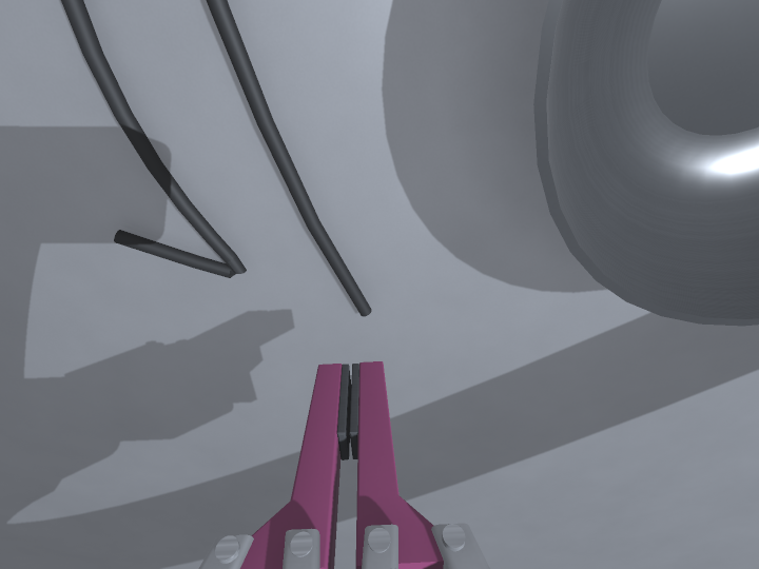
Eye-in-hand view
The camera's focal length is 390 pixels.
Side offset from my fingertips to the surface at (721, 275) (cm)?
Right by 13.5 cm
Along the direction of approach, how far does the surface at (581, 64) lie ahead of the tips (cm)?
About 4.1 cm
Tell me whether the surface at (581, 64) is left or right of the end effector.
Right
Where does the surface at (124, 331) sit, left or right, with respect to the gripper?
Left
How far does the hand need to go straight ahead to be even with the surface at (124, 331) (cm)?
About 6.8 cm
